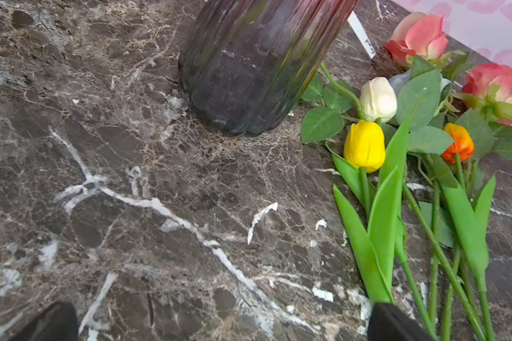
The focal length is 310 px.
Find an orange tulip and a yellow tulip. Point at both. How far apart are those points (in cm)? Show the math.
Orange tulip: at (461, 148), depth ~ 32.3 cm
Yellow tulip: at (366, 144), depth ~ 27.8 cm
Difference in the image plane ~ 12.0 cm
Depth difference = 32.3 - 27.8 = 4.5 cm
Total distance = sqrt(difference in the image plane**2 + depth difference**2) = sqrt(12.0**2 + 4.5**2) = 12.8 cm
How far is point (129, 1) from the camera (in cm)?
29.2
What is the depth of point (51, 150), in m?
0.211
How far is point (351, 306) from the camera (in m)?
0.239
